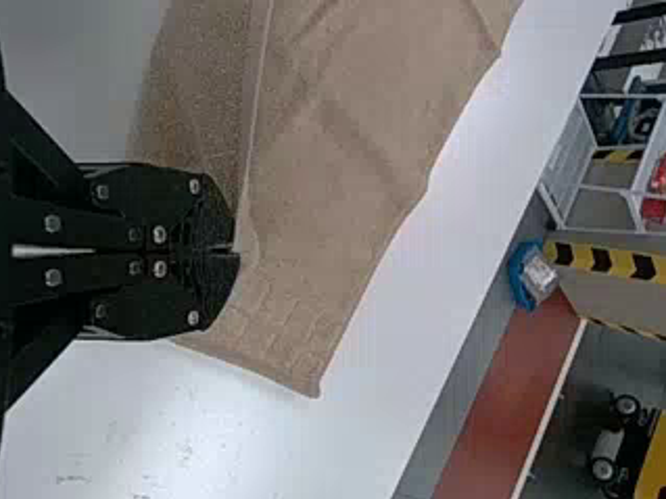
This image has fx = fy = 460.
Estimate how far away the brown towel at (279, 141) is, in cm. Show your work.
True size ≈ 24.3 cm
Endpoints: (146, 82), (416, 201)
Apparent size = √((416 - 146)² + (201 - 82)²) = 295 px
Distance from the camera = focal length × true size / apparent size = 460 × 24.3 / 295 = 37.9 cm
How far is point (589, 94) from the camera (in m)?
2.272
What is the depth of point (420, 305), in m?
0.474
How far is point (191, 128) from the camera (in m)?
0.292
